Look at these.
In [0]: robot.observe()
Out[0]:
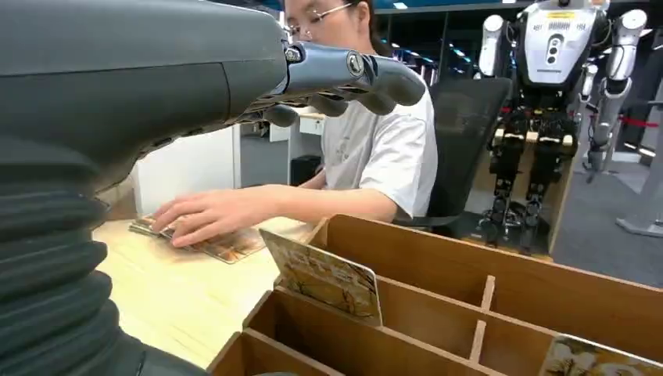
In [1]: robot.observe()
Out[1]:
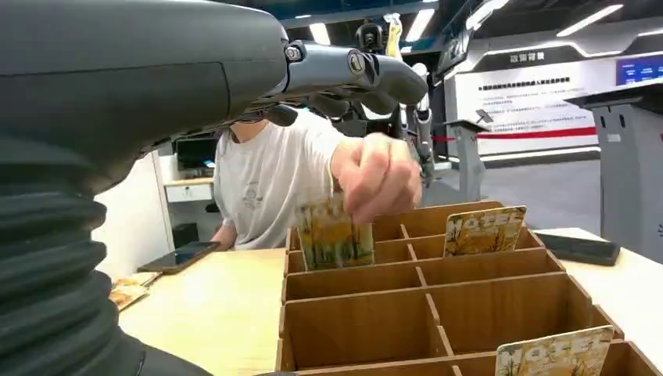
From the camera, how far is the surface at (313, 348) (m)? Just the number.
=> 0.237
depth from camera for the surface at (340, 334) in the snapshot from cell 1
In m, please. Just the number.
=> 0.234
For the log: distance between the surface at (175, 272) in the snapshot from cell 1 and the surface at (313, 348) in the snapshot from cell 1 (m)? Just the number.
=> 0.439
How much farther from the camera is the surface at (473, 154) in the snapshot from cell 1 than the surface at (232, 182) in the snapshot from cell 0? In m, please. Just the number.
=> 2.406
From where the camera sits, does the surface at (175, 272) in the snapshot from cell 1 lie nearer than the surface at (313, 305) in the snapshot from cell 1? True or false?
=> false
